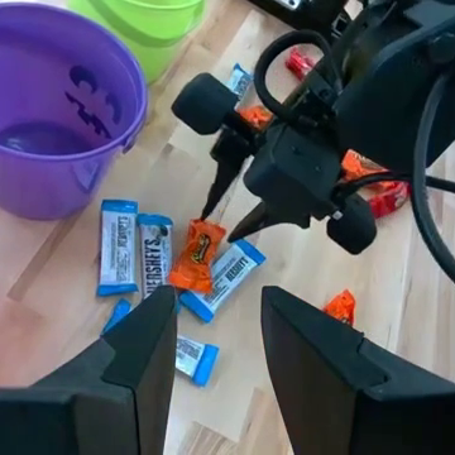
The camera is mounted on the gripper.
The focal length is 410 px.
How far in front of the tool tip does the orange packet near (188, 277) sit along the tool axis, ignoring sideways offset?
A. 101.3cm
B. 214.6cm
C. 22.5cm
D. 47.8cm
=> C
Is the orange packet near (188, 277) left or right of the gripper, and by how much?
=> Left by 0.6cm.
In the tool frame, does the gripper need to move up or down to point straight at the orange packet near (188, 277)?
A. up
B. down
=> B
